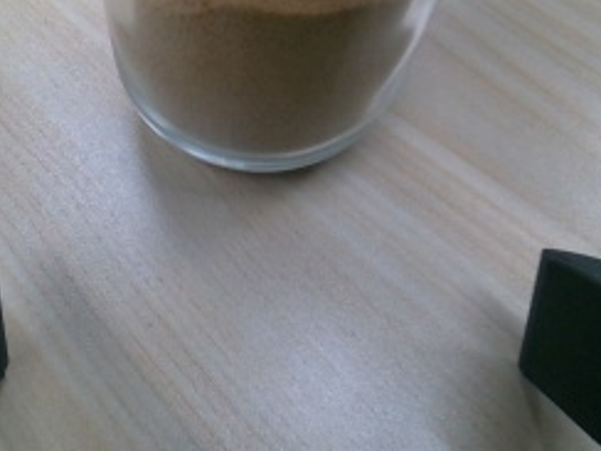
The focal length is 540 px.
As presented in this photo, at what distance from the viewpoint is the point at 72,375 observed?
0.118 m

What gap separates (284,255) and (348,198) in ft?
0.083

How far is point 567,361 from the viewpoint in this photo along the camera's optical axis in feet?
0.307

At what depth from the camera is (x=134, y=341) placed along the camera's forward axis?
124 millimetres

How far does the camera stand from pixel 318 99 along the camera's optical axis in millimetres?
126

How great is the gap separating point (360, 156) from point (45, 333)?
98 millimetres

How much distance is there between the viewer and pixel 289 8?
0.100 m

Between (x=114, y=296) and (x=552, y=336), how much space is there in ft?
0.307

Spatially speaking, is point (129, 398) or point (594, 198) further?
point (594, 198)

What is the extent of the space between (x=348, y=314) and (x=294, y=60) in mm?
62

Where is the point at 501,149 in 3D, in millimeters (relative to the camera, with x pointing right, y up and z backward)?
(57, 22, -167)

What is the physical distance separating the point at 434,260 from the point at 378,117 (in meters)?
0.042

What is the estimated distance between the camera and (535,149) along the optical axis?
6.63 inches

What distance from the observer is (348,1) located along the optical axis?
10.2cm

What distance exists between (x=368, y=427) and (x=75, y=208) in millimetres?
92

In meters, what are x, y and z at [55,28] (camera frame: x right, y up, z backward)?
(-0.081, 0.066, -0.167)

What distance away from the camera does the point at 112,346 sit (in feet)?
0.402

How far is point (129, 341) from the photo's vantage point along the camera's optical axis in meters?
0.124

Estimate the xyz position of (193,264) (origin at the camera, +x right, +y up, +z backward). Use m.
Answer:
(-0.028, -0.010, -0.136)
